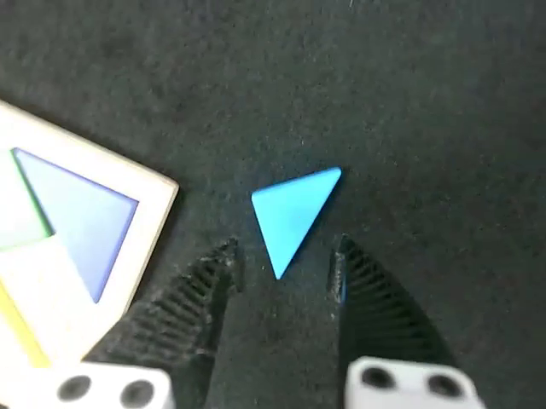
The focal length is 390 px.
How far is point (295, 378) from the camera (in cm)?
17.2
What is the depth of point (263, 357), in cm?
16.9
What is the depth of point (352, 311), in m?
0.096
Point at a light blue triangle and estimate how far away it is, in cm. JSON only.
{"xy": [294, 214], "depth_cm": 14.9}
